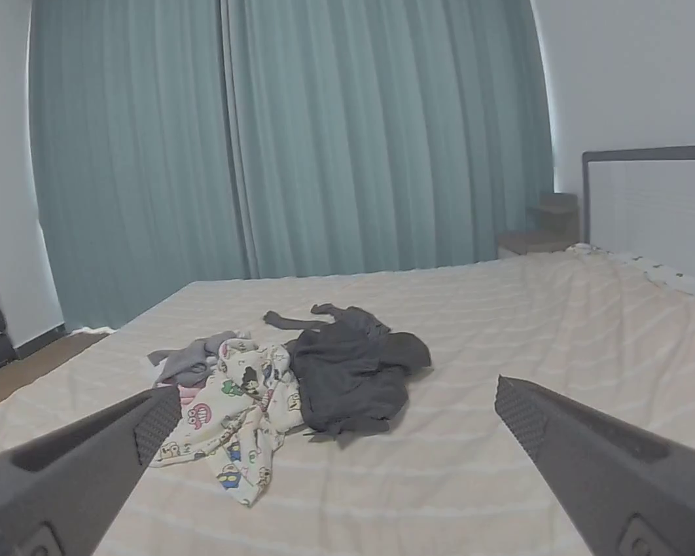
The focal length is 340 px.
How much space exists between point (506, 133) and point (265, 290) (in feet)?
4.723

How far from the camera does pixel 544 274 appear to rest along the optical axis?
106.2 centimetres

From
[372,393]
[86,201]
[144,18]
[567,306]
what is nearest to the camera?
[372,393]

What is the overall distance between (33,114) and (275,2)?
6.117 ft

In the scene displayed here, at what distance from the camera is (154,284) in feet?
6.357

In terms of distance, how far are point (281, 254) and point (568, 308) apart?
1387mm

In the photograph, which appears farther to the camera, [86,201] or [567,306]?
[86,201]

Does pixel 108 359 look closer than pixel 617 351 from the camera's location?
No

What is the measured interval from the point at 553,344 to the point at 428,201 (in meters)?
1.107

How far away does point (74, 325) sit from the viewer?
6.723ft

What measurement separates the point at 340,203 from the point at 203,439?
1.360m

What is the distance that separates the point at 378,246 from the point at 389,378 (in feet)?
3.908

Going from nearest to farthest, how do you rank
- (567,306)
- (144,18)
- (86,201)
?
(567,306) → (144,18) → (86,201)

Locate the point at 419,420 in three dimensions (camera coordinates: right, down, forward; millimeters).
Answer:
(130, 261, 602)

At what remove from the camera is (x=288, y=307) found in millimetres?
1207

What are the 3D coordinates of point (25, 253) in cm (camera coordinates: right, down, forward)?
(-216.0, -7.5, 170.7)

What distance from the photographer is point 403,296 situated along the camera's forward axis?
3.959 feet

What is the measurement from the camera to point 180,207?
176.4cm

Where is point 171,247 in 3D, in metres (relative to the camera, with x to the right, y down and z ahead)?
(-1.043, -0.154, 1.850)

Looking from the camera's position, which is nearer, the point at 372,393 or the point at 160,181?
the point at 372,393

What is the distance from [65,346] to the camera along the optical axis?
6.186 feet

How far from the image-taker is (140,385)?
763mm

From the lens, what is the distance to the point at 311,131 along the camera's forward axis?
1.602 m
